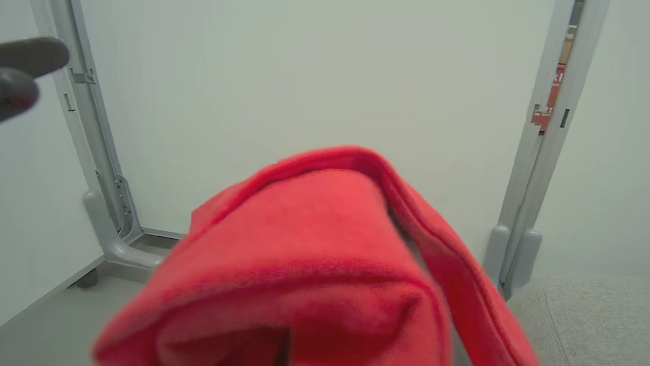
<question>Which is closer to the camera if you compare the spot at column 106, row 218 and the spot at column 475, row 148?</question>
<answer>The spot at column 475, row 148</answer>
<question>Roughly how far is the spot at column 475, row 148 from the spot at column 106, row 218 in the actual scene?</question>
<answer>About 34.2 in</answer>
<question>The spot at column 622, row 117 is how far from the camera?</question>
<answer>About 20.6 in</answer>
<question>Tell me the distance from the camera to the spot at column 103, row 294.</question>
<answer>About 32.9 in</answer>
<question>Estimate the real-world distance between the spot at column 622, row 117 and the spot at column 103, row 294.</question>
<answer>About 47.7 in</answer>
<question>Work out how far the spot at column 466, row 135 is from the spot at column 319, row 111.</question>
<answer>About 12.1 in</answer>
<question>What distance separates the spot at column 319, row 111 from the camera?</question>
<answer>About 26.8 in</answer>
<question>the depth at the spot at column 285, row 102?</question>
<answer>About 27.4 in</answer>
